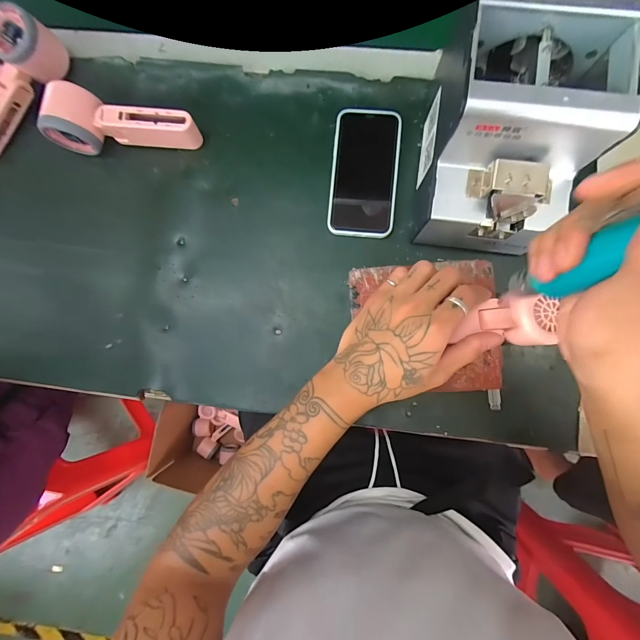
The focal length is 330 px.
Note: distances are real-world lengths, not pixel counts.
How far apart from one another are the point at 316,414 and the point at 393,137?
32.0 cm

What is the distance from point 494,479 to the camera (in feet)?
1.60

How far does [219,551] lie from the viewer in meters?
0.29

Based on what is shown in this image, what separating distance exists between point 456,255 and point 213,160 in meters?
0.31

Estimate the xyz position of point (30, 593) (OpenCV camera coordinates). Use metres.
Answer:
(-0.943, 0.889, 1.076)

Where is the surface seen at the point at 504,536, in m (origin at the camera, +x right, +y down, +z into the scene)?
(0.259, 0.305, 0.465)

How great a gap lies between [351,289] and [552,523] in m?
1.07

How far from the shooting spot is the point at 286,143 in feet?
1.29

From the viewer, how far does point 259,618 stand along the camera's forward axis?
28.2 cm

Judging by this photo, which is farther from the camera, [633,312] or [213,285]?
[213,285]

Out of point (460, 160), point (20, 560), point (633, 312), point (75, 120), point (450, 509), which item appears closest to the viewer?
point (633, 312)

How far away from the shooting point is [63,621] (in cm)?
113.8

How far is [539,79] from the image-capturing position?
25.6 cm

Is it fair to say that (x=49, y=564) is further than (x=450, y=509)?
Yes

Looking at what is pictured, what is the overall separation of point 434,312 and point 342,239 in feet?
0.51

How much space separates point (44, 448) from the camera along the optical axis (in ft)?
2.07

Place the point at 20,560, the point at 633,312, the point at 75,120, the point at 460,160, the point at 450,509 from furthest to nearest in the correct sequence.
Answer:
the point at 20,560 → the point at 450,509 → the point at 75,120 → the point at 460,160 → the point at 633,312

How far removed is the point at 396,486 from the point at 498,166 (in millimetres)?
432

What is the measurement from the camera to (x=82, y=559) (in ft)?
3.69

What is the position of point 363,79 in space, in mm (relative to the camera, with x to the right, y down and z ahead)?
(51, -282, 388)

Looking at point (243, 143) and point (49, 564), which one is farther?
point (49, 564)

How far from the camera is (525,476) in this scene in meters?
0.50

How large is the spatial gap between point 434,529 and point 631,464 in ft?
0.79
